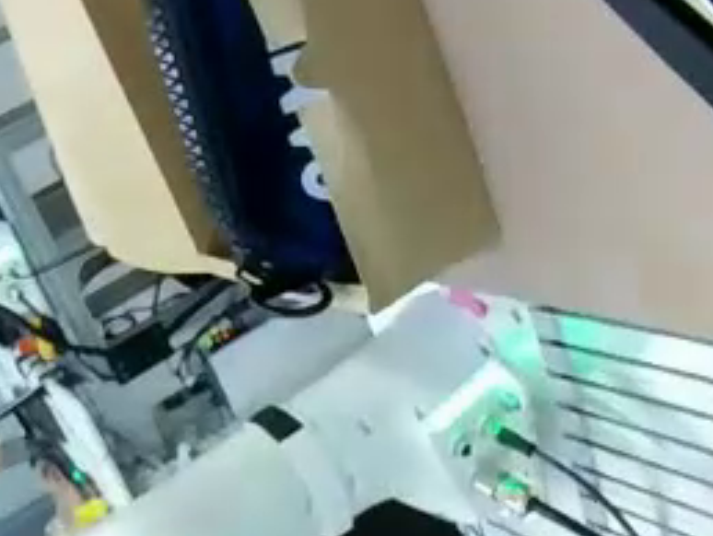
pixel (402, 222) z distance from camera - 47.3 cm.
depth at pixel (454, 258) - 49.2 cm.
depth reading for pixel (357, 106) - 45.7 cm.
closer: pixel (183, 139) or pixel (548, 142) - Pixel (548, 142).
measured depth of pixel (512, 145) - 47.3 cm.
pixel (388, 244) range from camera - 47.0 cm.
